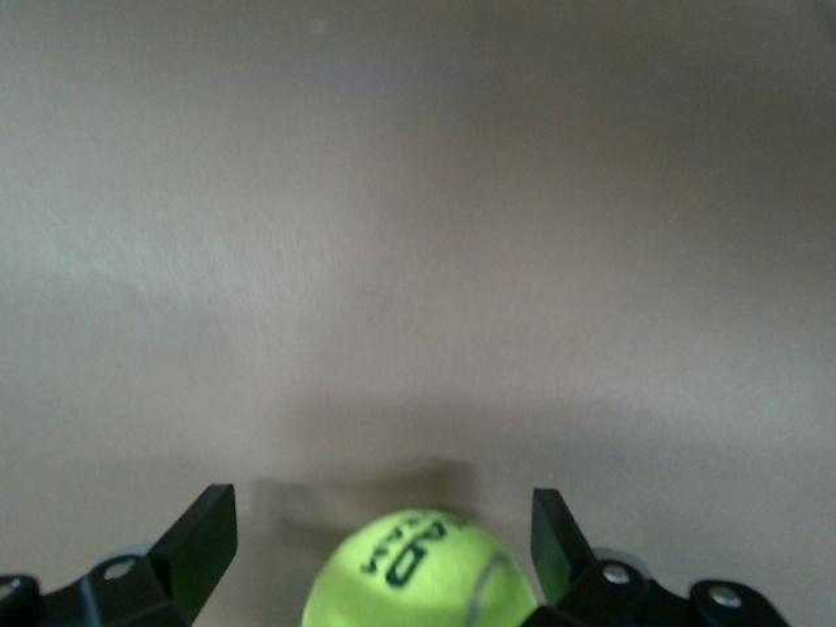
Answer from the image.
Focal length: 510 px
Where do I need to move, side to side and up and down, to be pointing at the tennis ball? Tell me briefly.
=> Jog 1 cm right and 0 cm down.
